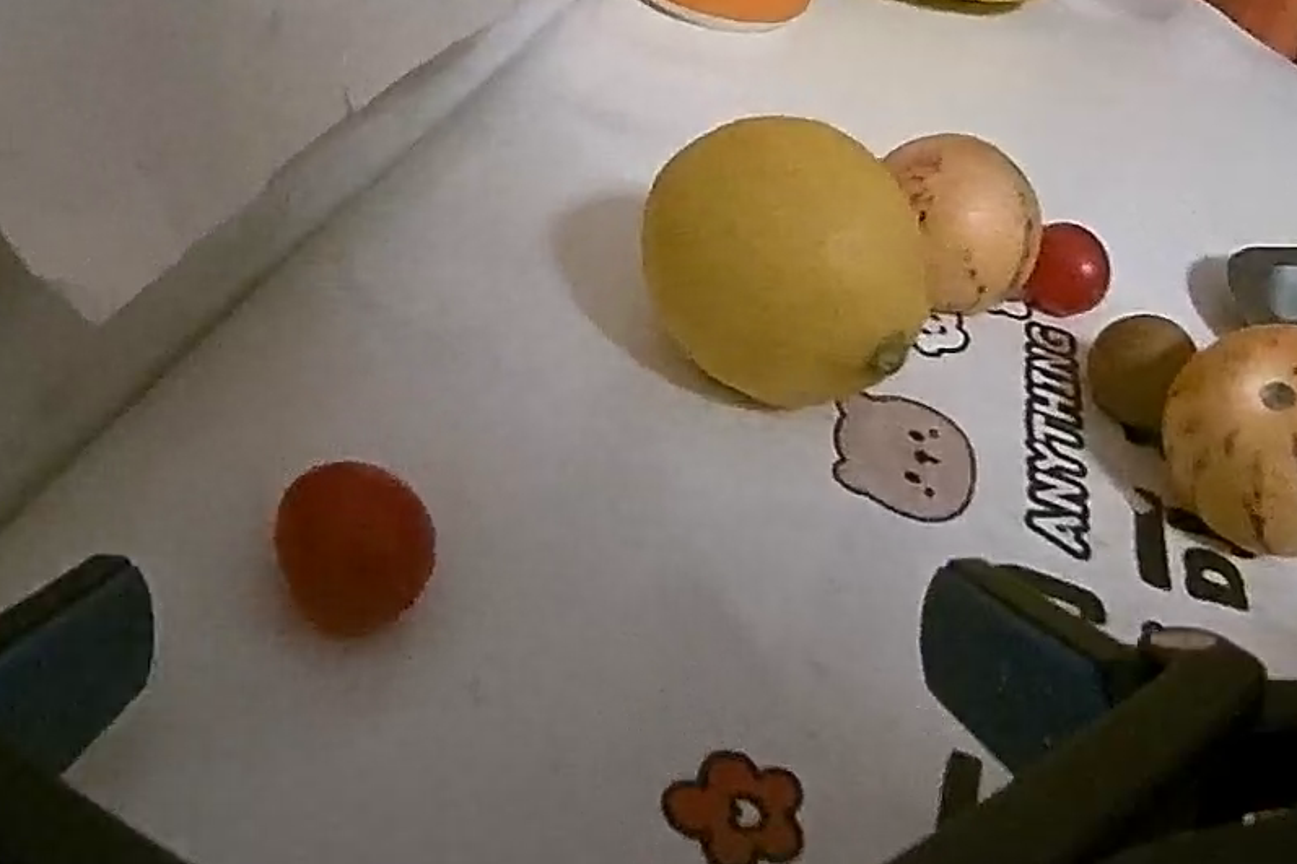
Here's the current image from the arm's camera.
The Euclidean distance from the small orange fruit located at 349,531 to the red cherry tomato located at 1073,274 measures 21 centimetres.
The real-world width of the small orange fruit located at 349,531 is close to 2 centimetres.
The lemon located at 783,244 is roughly 5 centimetres across.
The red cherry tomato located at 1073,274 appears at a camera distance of 29 centimetres.
